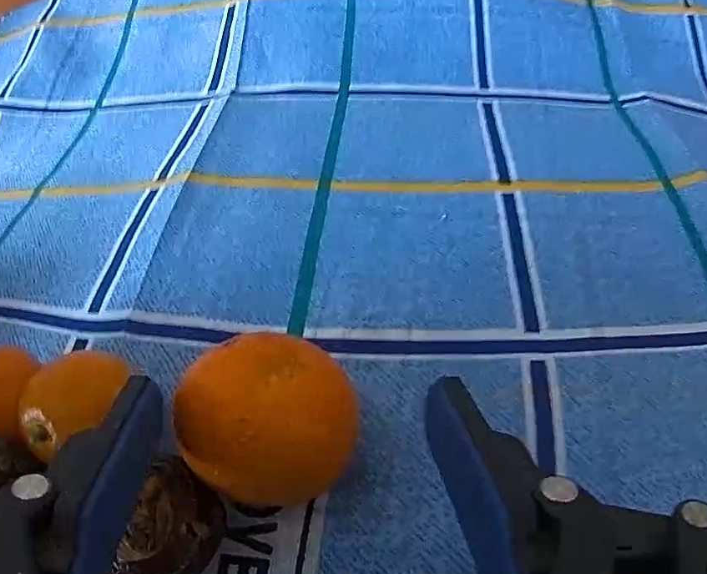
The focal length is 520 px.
1. Tell me how far into the scene the big orange at 268,415 sits, measured from the camera.
Approx. 4.3 inches
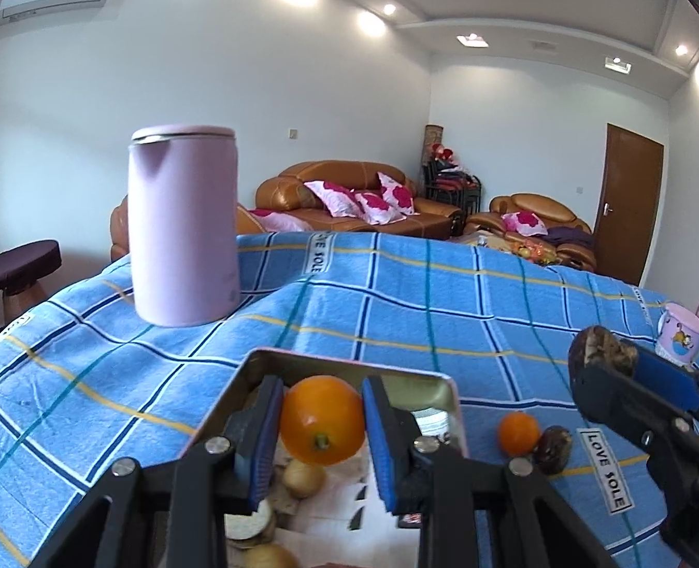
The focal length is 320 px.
2. Tell me how far into the scene the tall pink kettle at 183,225 sits, measured from the camera.
Approx. 10.9 inches
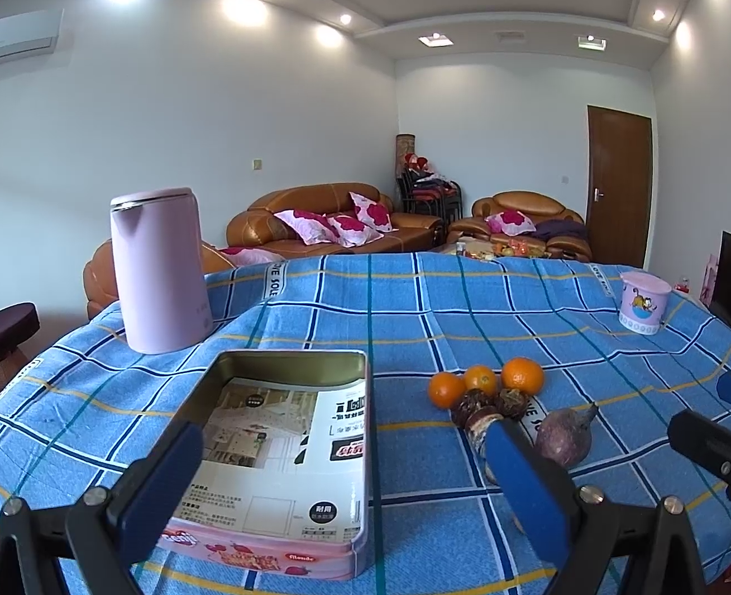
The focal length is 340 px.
3. Tell me how far into the scene the pink kettle at 156,270 sits, measured from the camera.
Approx. 14.6 inches
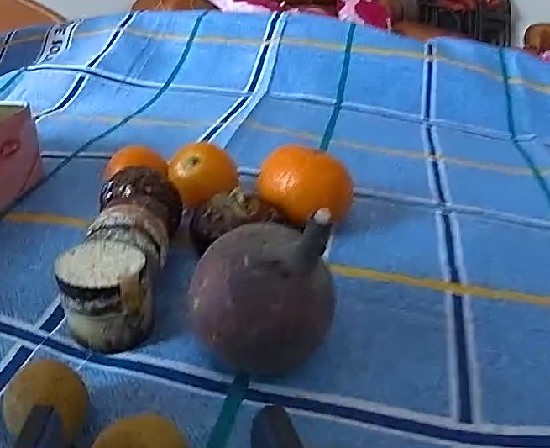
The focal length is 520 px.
4. Tell me how far into the scene the surface at 313,434 sits, measured from the camera.
Approx. 5.7 inches
